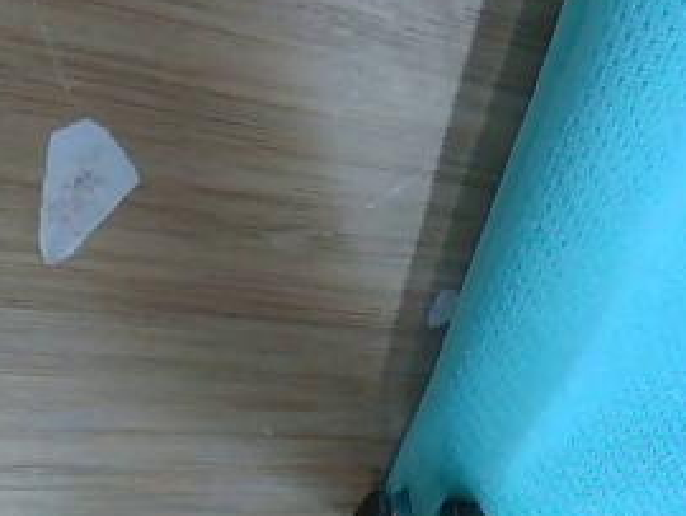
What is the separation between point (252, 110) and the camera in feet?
0.349

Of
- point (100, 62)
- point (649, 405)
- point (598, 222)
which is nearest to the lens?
point (100, 62)

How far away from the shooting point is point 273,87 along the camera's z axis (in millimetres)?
106

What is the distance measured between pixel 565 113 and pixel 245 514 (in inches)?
2.77

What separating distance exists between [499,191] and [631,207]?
16 millimetres

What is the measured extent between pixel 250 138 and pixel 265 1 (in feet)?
0.047

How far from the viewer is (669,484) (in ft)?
0.497

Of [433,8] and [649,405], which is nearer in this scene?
[433,8]

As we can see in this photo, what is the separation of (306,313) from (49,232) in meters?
0.031

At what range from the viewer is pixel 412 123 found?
0.112m

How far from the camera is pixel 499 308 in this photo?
125 millimetres

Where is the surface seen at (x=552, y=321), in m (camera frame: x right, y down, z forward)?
(0.027, 0.008, 0.128)

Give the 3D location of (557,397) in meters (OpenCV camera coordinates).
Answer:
(0.030, 0.019, 0.136)

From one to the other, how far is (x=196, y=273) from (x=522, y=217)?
3.8 centimetres

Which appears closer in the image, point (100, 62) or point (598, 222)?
point (100, 62)

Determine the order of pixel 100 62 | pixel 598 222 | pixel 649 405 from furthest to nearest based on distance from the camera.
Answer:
pixel 649 405 > pixel 598 222 > pixel 100 62

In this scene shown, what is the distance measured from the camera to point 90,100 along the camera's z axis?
0.333ft

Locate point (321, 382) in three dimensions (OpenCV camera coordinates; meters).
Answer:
(-0.003, 0.016, 0.130)

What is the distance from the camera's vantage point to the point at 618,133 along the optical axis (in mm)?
114

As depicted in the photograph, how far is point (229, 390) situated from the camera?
0.126 metres

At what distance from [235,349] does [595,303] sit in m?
0.046

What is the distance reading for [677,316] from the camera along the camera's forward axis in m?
0.133

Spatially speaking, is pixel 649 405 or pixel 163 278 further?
pixel 649 405
